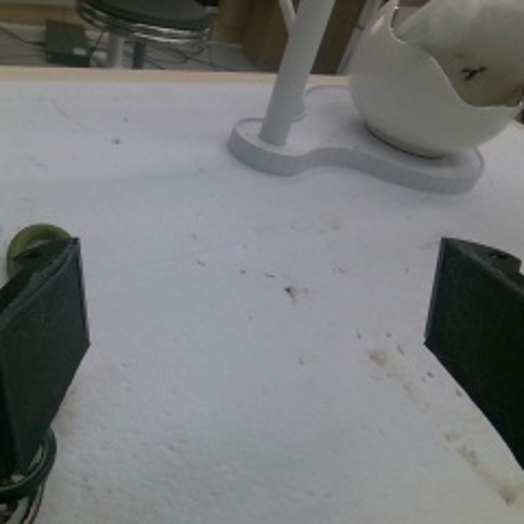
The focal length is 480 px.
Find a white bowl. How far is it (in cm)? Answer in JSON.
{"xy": [418, 114], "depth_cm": 34.5}
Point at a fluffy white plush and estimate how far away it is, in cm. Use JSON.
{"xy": [494, 40], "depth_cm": 31.4}
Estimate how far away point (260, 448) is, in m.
0.17
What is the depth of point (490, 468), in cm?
18.3
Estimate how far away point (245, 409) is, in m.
0.18
